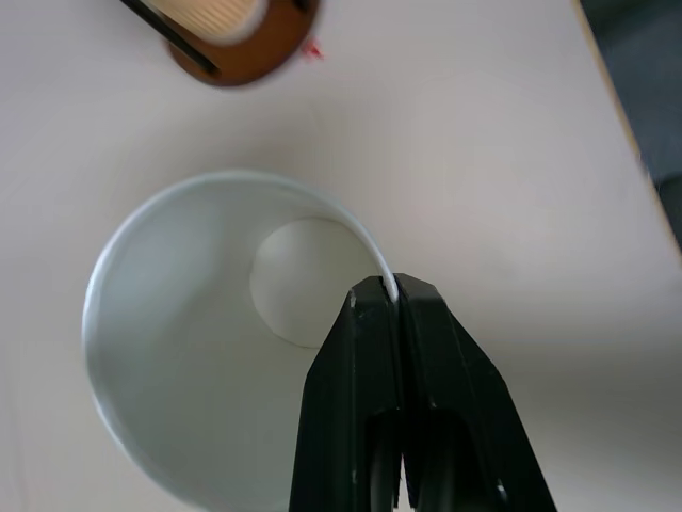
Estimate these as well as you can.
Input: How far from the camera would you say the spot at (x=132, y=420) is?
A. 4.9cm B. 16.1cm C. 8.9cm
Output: C
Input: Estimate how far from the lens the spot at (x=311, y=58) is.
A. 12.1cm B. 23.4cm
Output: B
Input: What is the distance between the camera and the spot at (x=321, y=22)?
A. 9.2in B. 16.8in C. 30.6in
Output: A
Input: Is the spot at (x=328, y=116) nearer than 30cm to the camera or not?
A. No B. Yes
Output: B
